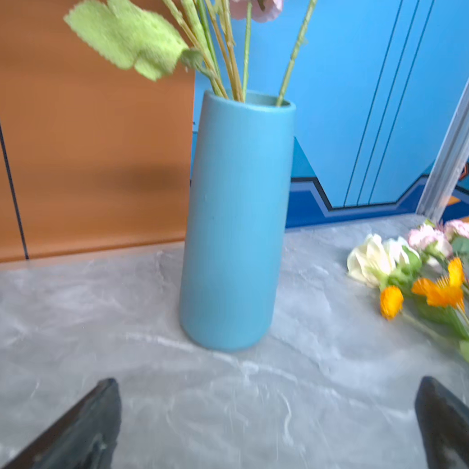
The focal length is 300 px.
> To make space for a caption beside the tall blue vase, away from the orange bloom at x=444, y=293, should the image be padded on the left or right edge?
left
> If this photo were rotated 180 degrees, would the orange bloom end up left of centre?
yes
> Suppose a laser rangefinder on the camera measures both. Which reflection returns sooner, the orange bloom or the tall blue vase?
the tall blue vase
